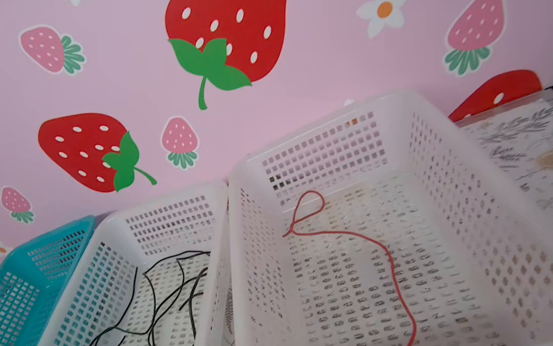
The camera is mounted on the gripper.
> Let me check the distance from the surface at 30,156 to the surface at 362,316. Use centimetres. No need to be exact. Reply in plain English.
Straight-line distance, the surface at 30,156 to the surface at 362,316: 62 cm.
> What's the distance between the surface at 217,184 and the surface at 242,318 in centimetres? No need to be exact. Use a full sentence.
The distance from the surface at 217,184 to the surface at 242,318 is 23 cm.
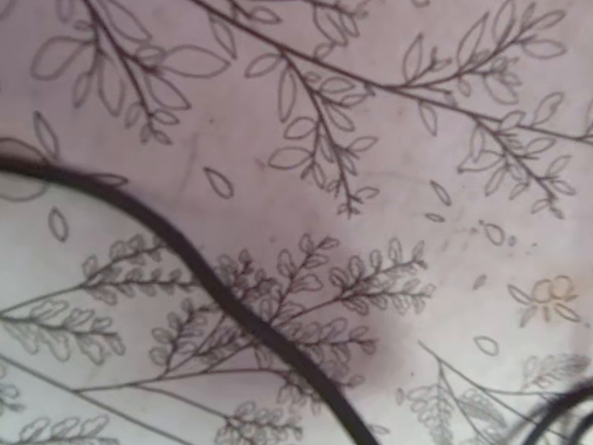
> Let me check the distance from the surface at 234,20 to the surface at 438,124. Use centimetres. No need to be exact. Reply in plain English.
Straight-line distance, the surface at 234,20 to the surface at 438,124: 4 cm.
> What's the distance between the surface at 586,80 and the surface at 209,177 in centimetres? No need to be exact. Use a full sentence.
The distance from the surface at 586,80 to the surface at 209,177 is 7 cm.
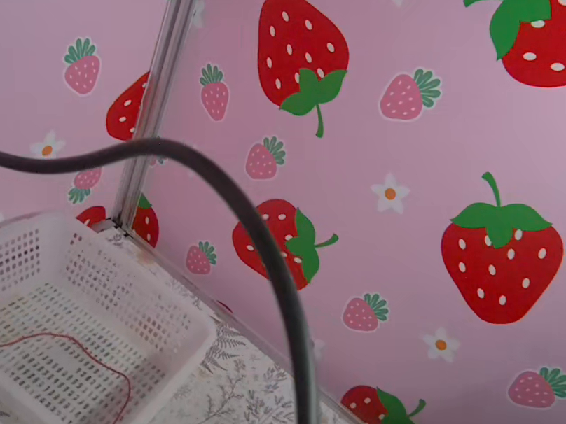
> Let me check the distance from the surface at 117,371 to the surface at 416,93. Use centimetres. No need to be exact. Reply in plain English.
Straight-line distance, the surface at 117,371 to the surface at 416,93: 60 cm.
> What's the distance between the surface at 133,250 and the surface at 106,406 in centimetres? No need to be exact. Use a full sentence.
The distance from the surface at 133,250 to the surface at 106,406 is 34 cm.
